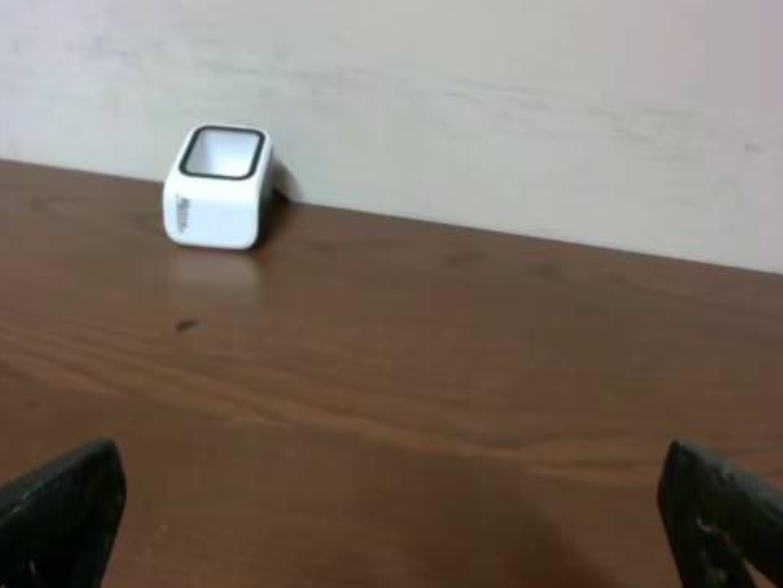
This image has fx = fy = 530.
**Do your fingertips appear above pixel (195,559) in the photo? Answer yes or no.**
Yes.

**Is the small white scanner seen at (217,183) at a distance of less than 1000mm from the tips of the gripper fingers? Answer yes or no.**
Yes.

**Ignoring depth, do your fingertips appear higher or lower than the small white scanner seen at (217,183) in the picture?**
Lower.

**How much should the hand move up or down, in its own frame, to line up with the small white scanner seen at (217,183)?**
Down by 38mm.

